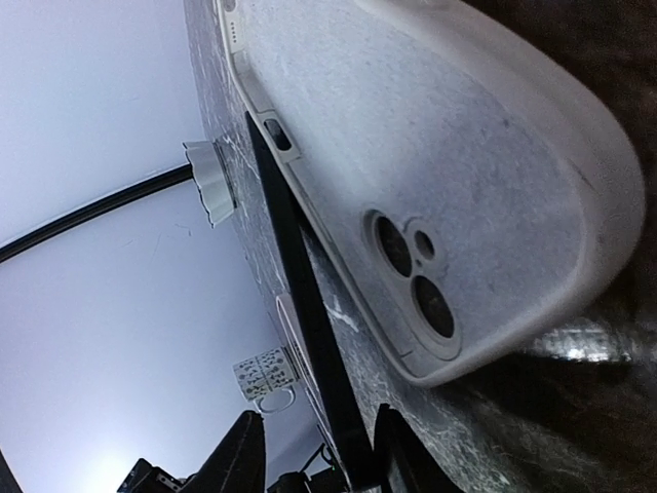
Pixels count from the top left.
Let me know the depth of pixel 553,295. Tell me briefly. Estimated at 0.040 m.
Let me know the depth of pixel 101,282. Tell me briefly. Estimated at 0.770 m.
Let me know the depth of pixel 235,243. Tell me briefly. Estimated at 0.849 m.
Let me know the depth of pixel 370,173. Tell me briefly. Estimated at 0.077 m.
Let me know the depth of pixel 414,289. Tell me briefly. Estimated at 0.082 m.
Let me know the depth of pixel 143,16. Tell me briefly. Estimated at 0.347 m.
